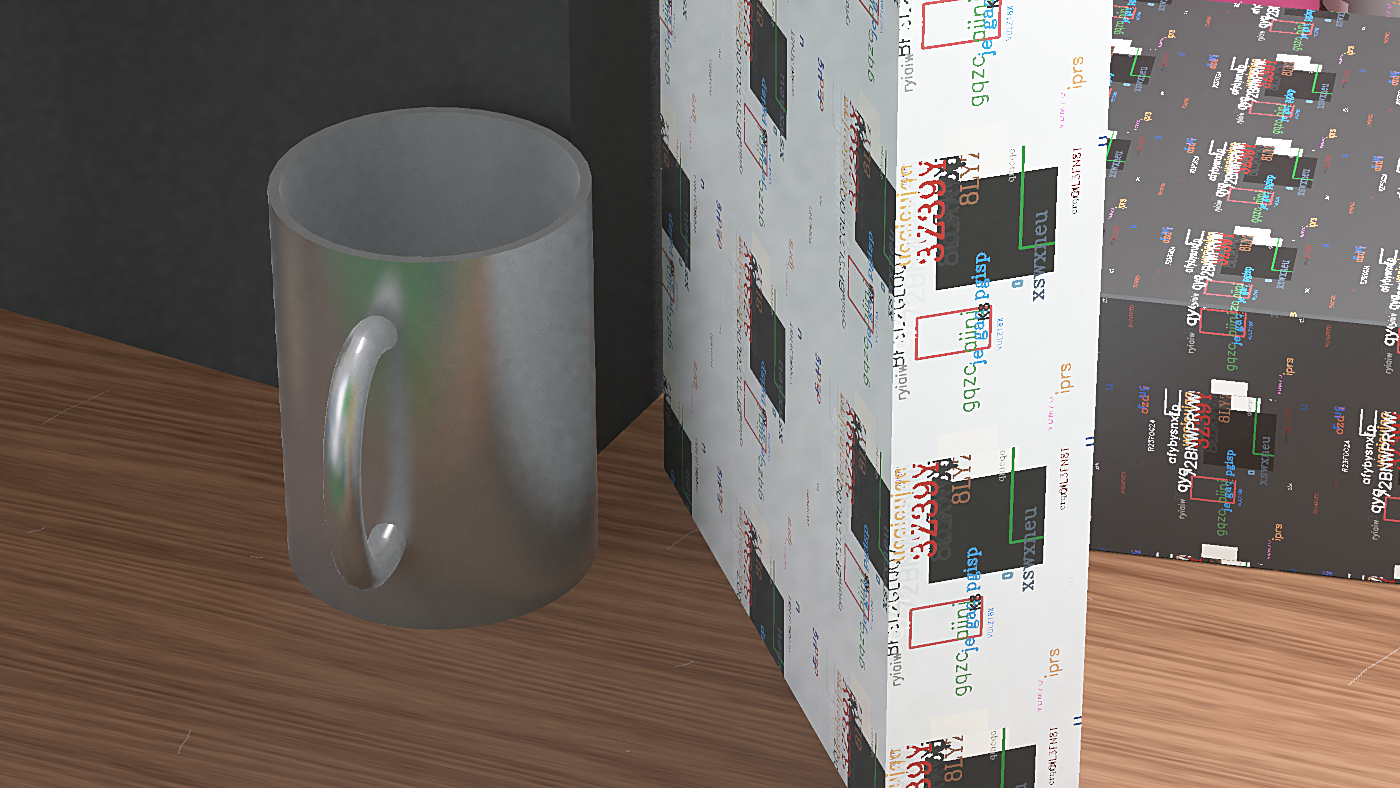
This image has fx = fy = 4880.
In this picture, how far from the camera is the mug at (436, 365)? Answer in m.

about 1.27 meters

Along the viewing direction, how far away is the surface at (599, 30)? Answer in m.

about 1.32 meters

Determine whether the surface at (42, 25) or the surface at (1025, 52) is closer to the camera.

the surface at (1025, 52)

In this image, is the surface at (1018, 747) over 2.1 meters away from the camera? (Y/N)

N

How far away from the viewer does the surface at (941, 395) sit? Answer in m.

about 1.16 meters

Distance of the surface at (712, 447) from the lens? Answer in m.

about 1.32 meters

